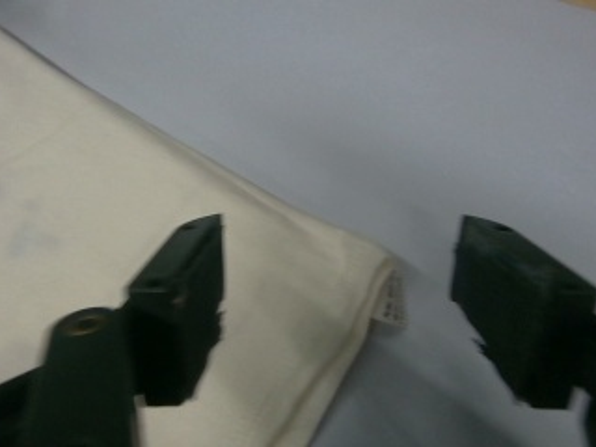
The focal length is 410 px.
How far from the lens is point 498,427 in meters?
0.114

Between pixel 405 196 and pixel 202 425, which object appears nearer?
pixel 202 425

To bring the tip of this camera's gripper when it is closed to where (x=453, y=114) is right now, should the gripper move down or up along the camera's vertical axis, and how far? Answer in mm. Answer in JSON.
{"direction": "up", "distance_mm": 51}

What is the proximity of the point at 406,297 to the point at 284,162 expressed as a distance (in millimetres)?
72

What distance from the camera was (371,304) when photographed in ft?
0.439

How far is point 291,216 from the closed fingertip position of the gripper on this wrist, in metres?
0.043

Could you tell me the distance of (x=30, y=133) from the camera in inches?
7.54

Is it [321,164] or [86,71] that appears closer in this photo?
[321,164]

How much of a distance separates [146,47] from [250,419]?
0.188m

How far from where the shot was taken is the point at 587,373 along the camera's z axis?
0.066m

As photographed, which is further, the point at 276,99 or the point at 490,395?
the point at 276,99

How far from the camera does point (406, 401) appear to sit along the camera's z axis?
0.119 meters

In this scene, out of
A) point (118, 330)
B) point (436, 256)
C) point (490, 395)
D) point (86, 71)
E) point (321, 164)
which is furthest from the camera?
point (86, 71)

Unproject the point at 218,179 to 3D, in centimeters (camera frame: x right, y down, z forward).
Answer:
(-3.2, -1.8, 16.5)

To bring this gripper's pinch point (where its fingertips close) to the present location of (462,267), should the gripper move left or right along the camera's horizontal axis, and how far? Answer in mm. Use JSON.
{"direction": "right", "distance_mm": 28}

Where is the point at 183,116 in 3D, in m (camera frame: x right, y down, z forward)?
(-0.052, -0.049, 0.184)

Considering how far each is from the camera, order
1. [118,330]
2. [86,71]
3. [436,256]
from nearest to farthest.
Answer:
1. [118,330]
2. [436,256]
3. [86,71]

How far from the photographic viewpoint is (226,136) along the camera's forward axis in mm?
175

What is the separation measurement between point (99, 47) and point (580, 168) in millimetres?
234

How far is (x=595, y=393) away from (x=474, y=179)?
0.330ft

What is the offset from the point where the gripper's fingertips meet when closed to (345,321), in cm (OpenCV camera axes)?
(0.6, 2.5, 2.0)

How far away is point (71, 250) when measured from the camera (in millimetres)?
158

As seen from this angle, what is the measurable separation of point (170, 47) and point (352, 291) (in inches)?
6.28

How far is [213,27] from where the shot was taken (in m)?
0.212

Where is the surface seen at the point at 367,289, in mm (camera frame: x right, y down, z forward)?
(23, 22, 136)

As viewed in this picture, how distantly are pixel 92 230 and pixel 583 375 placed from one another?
16.2cm

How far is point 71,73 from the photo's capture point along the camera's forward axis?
209 millimetres
